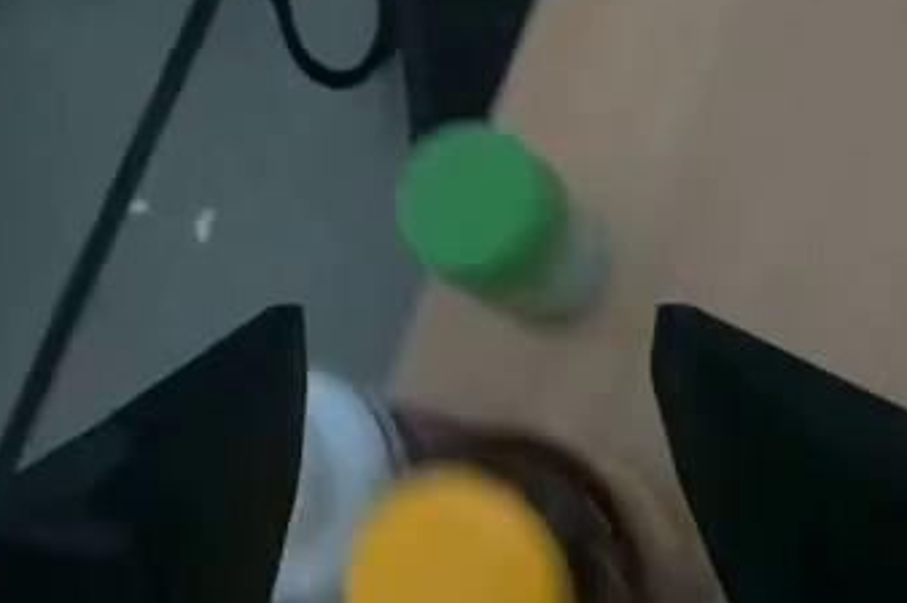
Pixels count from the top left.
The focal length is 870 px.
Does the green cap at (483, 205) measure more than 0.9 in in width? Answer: yep
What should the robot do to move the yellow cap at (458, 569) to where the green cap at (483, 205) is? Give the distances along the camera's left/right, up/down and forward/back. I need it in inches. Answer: 0.5 right / 3.1 up / 3.0 forward
